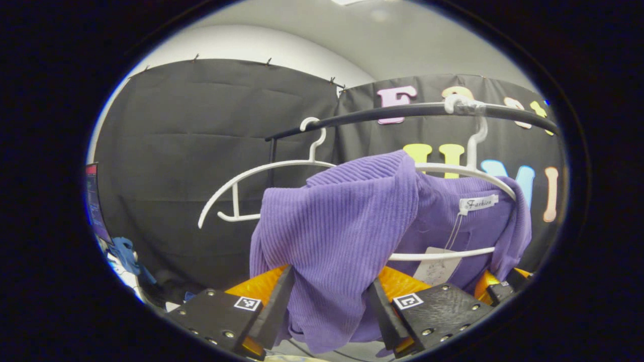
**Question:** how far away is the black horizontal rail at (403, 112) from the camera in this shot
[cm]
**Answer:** 16.6 cm

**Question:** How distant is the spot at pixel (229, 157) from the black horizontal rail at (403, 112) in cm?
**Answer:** 86.5 cm

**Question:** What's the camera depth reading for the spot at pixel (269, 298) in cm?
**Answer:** 6.6 cm

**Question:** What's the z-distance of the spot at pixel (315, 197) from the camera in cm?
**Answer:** 10.4 cm

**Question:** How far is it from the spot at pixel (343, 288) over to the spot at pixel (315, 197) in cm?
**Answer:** 7.6 cm

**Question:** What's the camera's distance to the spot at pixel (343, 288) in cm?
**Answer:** 8.6 cm

